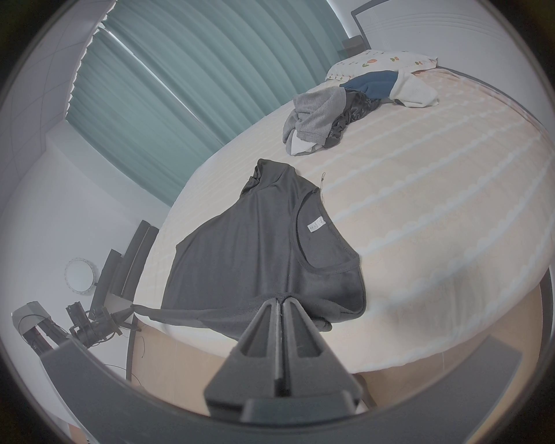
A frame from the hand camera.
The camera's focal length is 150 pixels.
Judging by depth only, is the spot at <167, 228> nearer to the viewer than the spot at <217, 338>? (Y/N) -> N
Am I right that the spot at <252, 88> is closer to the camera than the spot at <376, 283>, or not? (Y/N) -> N
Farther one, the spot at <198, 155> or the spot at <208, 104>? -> the spot at <198, 155>
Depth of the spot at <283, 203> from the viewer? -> 0.34 m
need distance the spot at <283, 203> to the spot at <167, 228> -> 0.94 m
